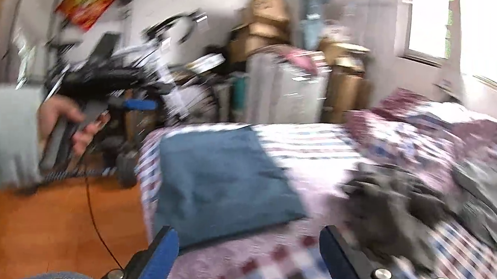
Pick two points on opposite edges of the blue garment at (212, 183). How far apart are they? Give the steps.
Physical size ≈ 23.8 cm
Edge pixels: (158, 199), (276, 165)
Size in the image = √((276 - 158)² + (199 - 165)²) = 123 px
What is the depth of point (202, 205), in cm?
36.1
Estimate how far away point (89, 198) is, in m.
1.001
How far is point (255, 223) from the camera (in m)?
0.327
